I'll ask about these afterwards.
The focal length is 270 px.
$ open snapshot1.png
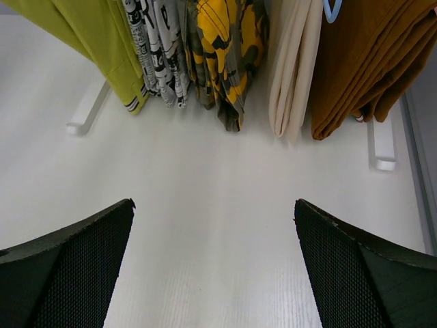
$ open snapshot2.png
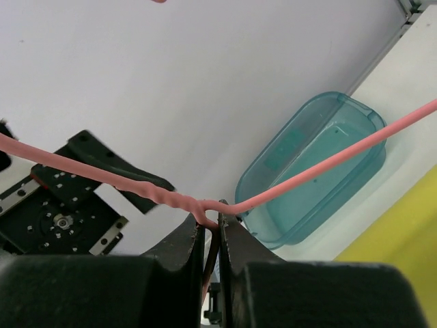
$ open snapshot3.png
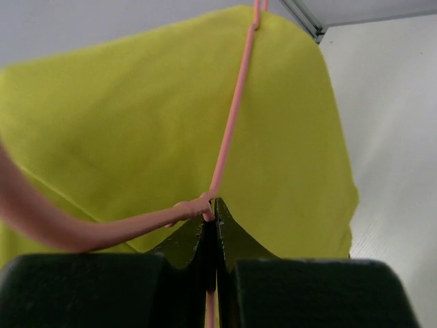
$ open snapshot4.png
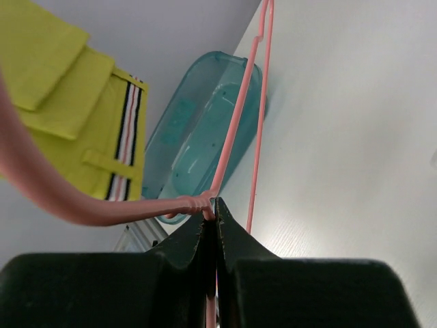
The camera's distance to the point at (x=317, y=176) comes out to 0.438 metres.
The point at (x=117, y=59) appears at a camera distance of 0.585 metres.
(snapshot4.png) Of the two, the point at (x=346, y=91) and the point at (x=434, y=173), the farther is the point at (x=346, y=91).
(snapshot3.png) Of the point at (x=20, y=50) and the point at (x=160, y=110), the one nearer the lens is the point at (x=160, y=110).
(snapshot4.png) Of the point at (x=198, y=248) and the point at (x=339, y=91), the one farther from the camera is the point at (x=339, y=91).
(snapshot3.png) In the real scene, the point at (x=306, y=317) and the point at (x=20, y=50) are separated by 0.634 metres, point to point.
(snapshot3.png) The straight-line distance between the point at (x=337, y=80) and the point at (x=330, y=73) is 0.037 metres.
